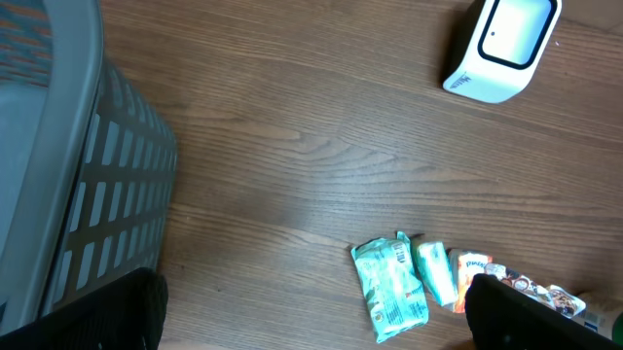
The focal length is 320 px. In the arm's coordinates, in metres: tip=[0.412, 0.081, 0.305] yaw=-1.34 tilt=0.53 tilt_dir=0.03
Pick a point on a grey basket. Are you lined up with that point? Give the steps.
Grey basket: at (53, 165)
Where the gripper would land: (283, 216)
Gap right in the image ≈ -0.097 m
Gap up in the image ≈ 0.038 m
Image right, in the arm's axes = (cos(yaw), sin(yaw)) = (cos(-1.34), sin(-1.34)) = (0.229, -0.973)
Image up, in the arm's axes = (-sin(yaw), cos(yaw)) = (0.973, 0.229)
Move = gap right × image right + gap up × image up = -0.097 × (0.229, -0.973) + 0.038 × (0.973, 0.229) = (0.015, 0.103) m
New position = tip + move = (0.412, 0.081) + (0.015, 0.103) = (0.427, 0.184) m
Length of the move = √(0.015² + 0.103²) = 0.104 m
Lined up (within 0.02 m)? 0.104 ≥ 0.02, so no
